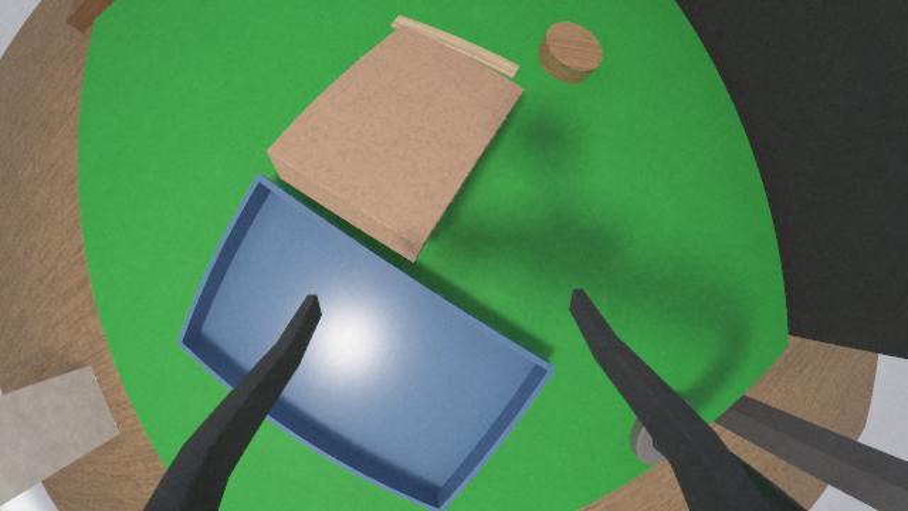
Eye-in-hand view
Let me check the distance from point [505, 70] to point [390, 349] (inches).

11.5

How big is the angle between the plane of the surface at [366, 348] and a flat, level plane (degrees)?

0

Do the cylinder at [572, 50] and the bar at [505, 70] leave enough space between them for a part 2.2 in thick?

No

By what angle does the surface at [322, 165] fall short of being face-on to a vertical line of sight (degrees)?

17

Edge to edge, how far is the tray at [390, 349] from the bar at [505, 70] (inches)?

7.9

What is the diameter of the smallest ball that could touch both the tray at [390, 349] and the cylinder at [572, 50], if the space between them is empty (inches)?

9.8

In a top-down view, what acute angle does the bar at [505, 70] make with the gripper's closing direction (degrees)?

28

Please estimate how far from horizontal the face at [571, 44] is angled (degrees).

0

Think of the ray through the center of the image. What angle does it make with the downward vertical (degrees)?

5

